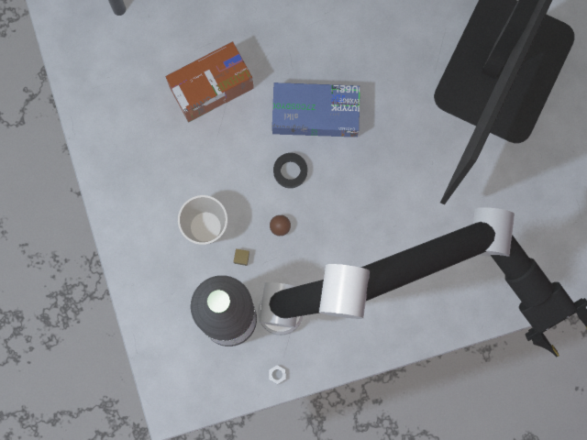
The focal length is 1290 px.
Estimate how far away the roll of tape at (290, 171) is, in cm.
206.4
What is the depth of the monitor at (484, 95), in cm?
207.6
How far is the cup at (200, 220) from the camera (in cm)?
200.1
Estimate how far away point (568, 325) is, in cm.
284.2
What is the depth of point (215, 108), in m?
2.100
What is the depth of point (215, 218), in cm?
206.8
